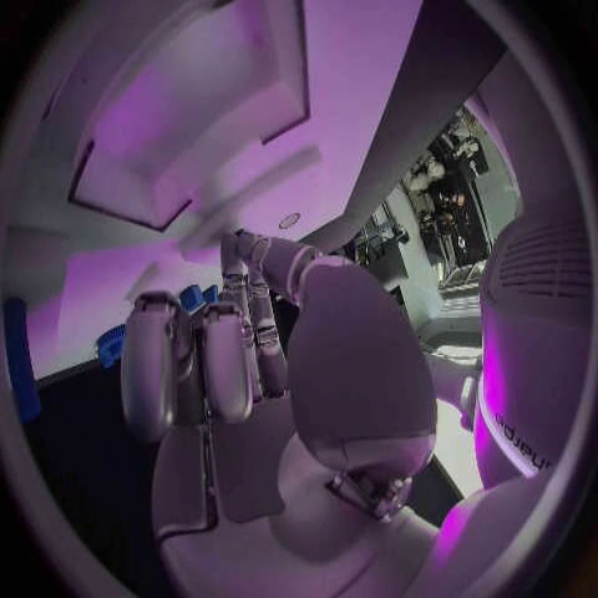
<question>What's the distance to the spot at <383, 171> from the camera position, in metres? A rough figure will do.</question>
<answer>Roughly 0.16 metres.</answer>
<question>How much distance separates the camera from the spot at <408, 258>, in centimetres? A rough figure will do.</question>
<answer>Roughly 267 centimetres.</answer>
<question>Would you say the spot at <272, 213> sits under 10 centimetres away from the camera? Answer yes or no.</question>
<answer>No.</answer>
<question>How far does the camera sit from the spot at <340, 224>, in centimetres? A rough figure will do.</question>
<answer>Roughly 31 centimetres.</answer>
